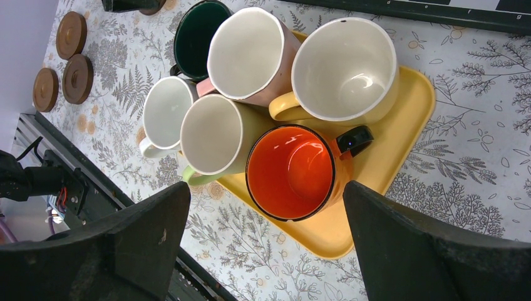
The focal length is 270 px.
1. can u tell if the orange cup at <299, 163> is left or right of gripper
Right.
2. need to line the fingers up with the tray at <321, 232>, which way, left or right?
Right.
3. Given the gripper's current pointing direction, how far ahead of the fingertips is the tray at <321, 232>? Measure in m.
Around 0.049 m.
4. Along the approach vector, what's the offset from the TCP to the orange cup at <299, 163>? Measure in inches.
Around 4.3 in.
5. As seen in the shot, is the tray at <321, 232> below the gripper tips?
Yes.
